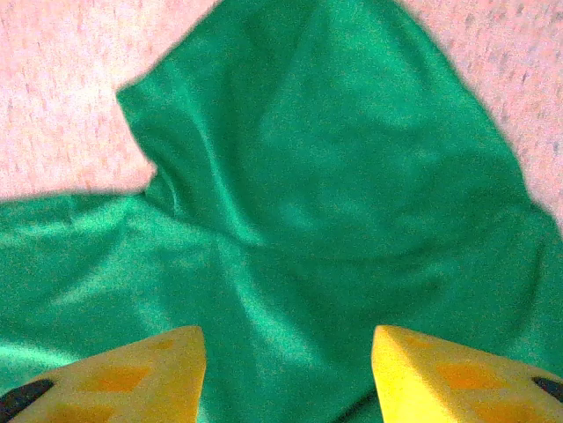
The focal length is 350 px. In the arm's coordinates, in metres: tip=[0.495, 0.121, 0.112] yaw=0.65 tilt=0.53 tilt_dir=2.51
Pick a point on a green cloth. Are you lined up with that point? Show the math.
Green cloth: at (337, 194)
Where the gripper would land: (316, 288)
Offset right in the picture ≈ 0.012 m
Offset up in the picture ≈ 0.050 m
Picture right, in the arm's axes = (cos(yaw), sin(yaw)) = (cos(0.65), sin(0.65)) = (0.796, 0.605)
Picture up, in the arm's axes = (-sin(yaw), cos(yaw)) = (-0.605, 0.796)
Move = offset right × picture right + offset up × picture up = 0.012 × (0.796, 0.605) + 0.050 × (-0.605, 0.796) = (-0.021, 0.047) m
Goal = tip + move = (0.495, 0.121) + (-0.021, 0.047) = (0.474, 0.168) m
Length of the move = √((-0.021)² + 0.047²) = 0.051 m
Lined up (within 0.02 m)? 0.051 ≥ 0.02, so no
